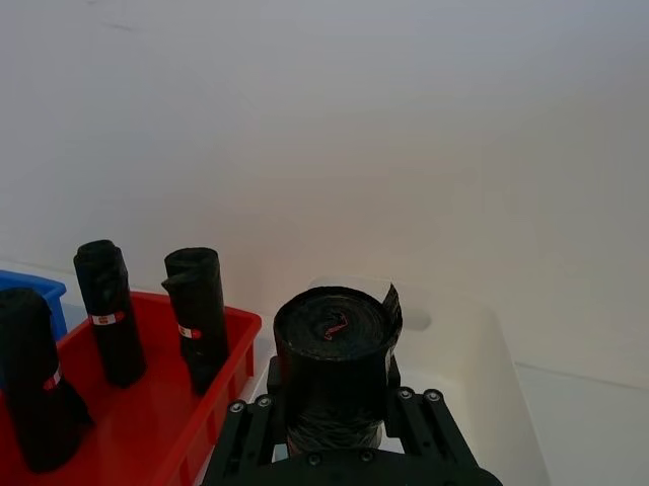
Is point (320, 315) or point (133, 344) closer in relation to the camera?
point (320, 315)

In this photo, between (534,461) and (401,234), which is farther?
(401,234)

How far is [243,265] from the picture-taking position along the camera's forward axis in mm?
534

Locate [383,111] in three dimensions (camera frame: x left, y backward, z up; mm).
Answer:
(-62, -408, 135)

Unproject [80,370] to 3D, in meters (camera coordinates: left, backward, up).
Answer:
(0.248, -0.404, -0.130)

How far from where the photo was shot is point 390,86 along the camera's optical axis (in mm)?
396

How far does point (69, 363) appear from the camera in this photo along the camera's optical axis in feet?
1.284

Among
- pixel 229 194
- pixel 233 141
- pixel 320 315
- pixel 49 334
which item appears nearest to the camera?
pixel 320 315

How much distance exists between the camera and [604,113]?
0.359 meters

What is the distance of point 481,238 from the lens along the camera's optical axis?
0.436 meters

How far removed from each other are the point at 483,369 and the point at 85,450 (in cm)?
38.0

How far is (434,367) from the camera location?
446 millimetres

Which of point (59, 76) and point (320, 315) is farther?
point (59, 76)

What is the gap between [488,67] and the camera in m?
0.368

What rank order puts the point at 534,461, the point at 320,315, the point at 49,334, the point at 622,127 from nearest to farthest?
the point at 320,315, the point at 534,461, the point at 49,334, the point at 622,127

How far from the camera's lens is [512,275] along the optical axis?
1.457 ft

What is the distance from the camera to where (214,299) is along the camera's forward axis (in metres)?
0.369

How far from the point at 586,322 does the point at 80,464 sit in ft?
1.732

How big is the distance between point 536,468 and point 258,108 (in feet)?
1.331

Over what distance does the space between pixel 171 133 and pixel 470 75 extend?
1.110 feet

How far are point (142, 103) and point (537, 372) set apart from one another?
22.73 inches

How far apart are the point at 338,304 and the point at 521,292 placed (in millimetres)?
377

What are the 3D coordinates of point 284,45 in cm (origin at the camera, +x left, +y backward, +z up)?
(4.0, -40.7, 20.3)
